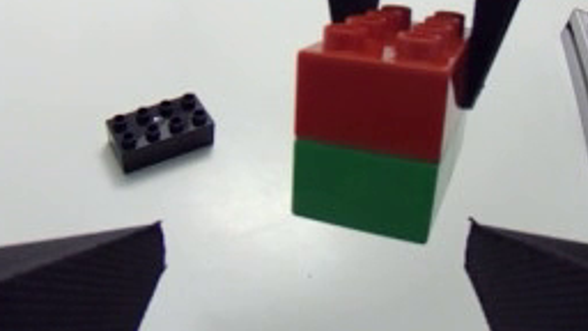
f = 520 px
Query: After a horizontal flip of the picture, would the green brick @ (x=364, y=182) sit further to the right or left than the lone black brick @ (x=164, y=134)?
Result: left
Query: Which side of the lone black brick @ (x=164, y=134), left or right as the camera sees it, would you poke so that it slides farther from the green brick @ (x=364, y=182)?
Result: right
